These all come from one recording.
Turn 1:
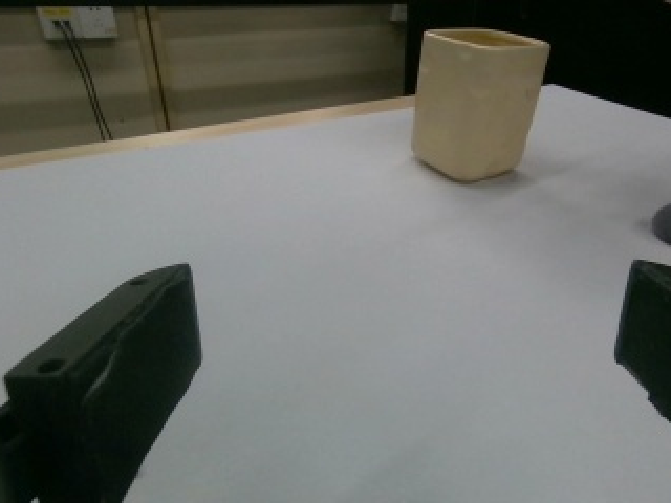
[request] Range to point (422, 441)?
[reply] 18.2 centimeters
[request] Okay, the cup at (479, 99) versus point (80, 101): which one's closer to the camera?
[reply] the cup at (479, 99)
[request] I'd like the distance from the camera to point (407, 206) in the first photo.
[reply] 34.5 centimeters
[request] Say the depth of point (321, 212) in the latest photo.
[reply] 33.3 centimeters
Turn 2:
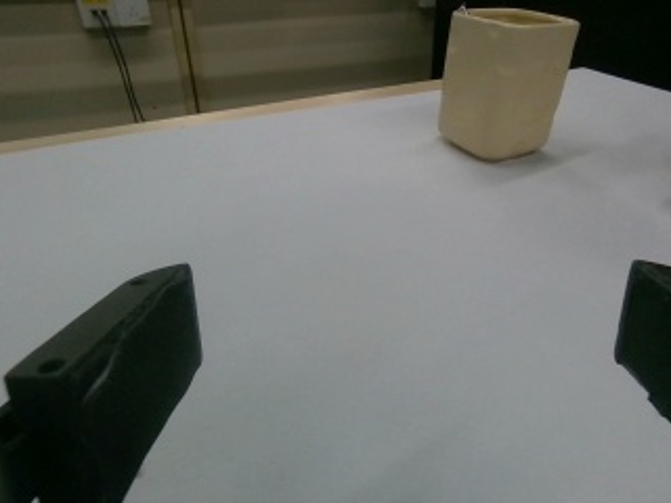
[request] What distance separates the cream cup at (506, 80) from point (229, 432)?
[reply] 31.0 centimeters
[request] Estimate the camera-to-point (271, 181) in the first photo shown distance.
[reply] 37.4 centimeters
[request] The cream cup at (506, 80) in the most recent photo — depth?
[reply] 34.0 centimeters
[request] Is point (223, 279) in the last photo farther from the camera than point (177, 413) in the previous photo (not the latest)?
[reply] yes
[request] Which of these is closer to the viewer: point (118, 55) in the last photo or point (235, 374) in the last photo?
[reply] point (235, 374) in the last photo
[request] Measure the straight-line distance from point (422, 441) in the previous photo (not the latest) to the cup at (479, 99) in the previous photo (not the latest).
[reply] 25.6 centimeters
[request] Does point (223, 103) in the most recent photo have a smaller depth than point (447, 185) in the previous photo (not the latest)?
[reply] no
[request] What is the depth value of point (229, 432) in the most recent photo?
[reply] 17.9 centimeters
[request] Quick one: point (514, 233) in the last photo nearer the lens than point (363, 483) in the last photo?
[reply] no
